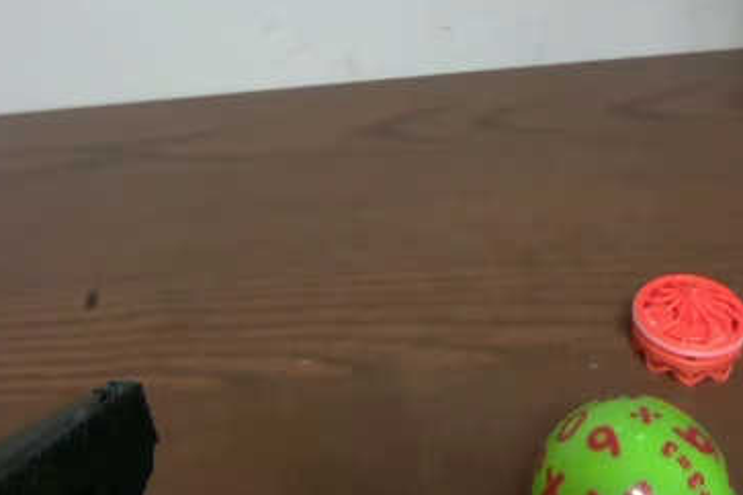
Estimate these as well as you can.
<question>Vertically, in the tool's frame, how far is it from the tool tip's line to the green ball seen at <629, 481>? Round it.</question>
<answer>down 4 in</answer>
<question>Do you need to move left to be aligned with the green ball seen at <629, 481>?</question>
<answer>no</answer>
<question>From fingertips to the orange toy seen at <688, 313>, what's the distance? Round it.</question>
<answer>9 in</answer>
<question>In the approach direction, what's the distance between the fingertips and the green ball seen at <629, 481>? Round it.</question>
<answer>3 in</answer>
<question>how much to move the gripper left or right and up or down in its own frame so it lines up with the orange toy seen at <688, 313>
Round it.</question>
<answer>right 4 in / down 5 in</answer>
